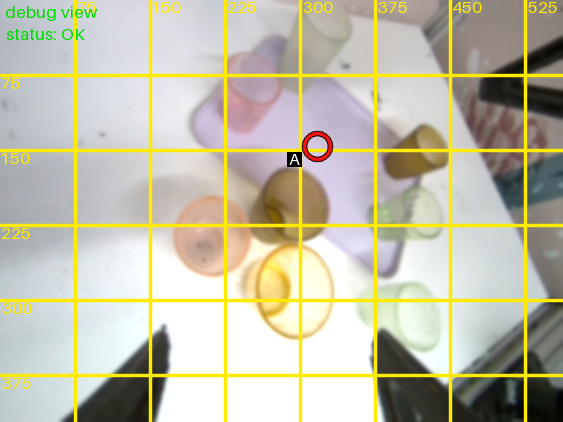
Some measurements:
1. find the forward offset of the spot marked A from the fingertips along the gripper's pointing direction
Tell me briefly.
Estimated 34.6 centimetres.
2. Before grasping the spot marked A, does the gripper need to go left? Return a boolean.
false
